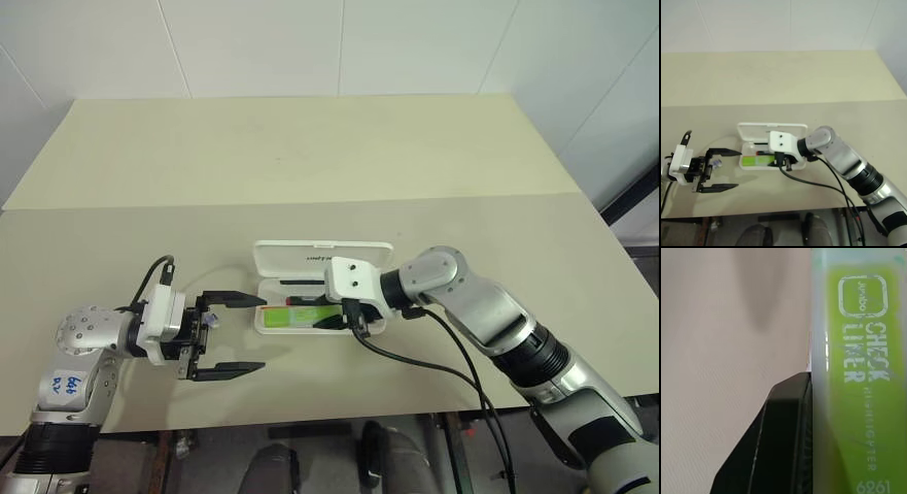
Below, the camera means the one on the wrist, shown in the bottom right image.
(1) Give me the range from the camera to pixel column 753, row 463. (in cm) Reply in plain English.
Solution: The distance from the camera to pixel column 753, row 463 is 6.7 centimetres.
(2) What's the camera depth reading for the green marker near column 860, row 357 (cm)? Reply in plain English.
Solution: The camera depth at the green marker near column 860, row 357 is 8.6 centimetres.
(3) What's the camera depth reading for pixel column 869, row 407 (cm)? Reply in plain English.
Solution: Pixel column 869, row 407 appears at a camera distance of 8.3 centimetres.
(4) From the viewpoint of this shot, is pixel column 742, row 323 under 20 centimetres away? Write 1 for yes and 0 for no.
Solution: 1
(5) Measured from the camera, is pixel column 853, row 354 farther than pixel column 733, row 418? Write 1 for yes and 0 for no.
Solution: 0
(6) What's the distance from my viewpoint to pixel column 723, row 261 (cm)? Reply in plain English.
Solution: The distance between the lens and pixel column 723, row 261 is 16.6 centimetres.
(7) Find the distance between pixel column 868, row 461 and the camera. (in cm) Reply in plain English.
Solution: In this image, the depth of pixel column 868, row 461 is roughly 8.2 centimetres.
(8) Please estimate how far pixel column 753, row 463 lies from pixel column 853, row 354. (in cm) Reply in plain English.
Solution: Pixel column 753, row 463 and pixel column 853, row 354 are 3.3 centimetres apart.
